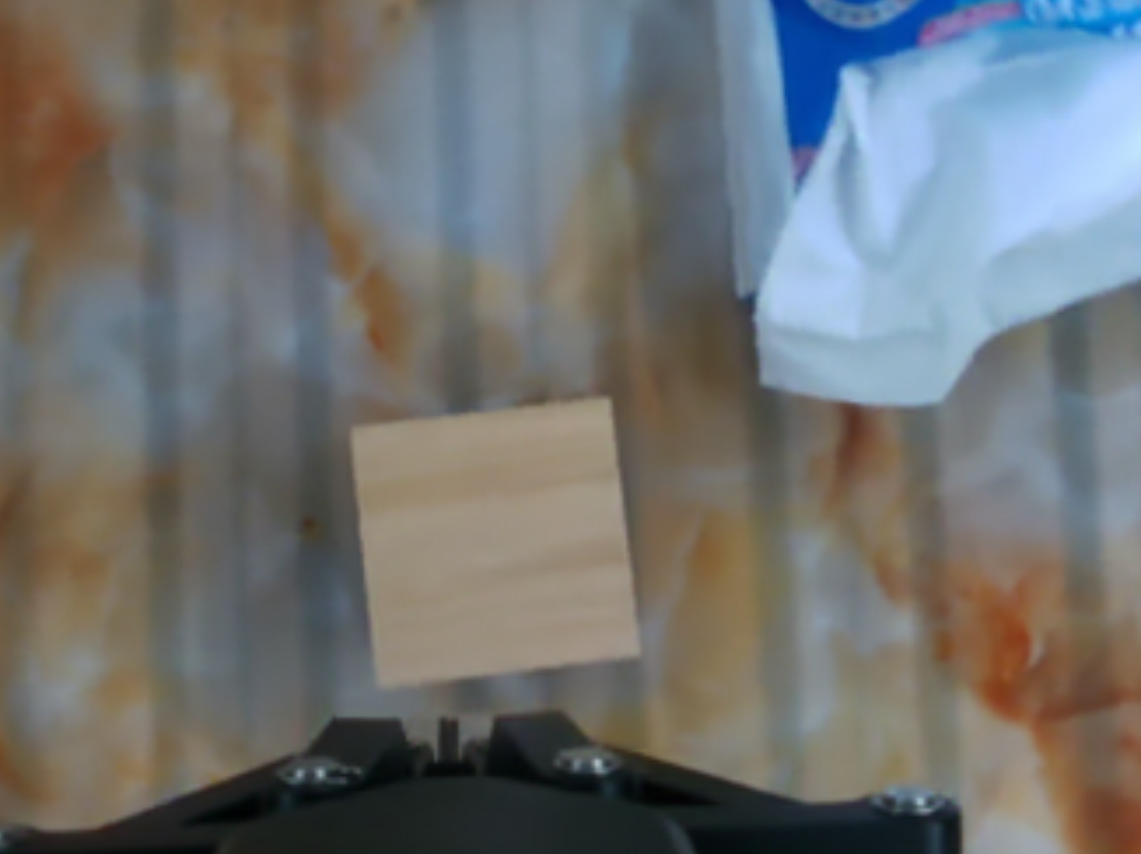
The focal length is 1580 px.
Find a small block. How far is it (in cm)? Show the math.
Position in the image: (498, 572)
Edges: (365, 558), (623, 527)
Size in the image = sqrt((623 - 365)**2 + (558 - 527)**2) = 260 px
Physical size ~ 5.9 cm
Distance from the camera = focal length * physical size / size in the image = 1580 * 5.9 / 260 = 35.9 cm
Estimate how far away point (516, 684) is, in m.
0.41
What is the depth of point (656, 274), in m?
0.42
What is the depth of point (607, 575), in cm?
35.9
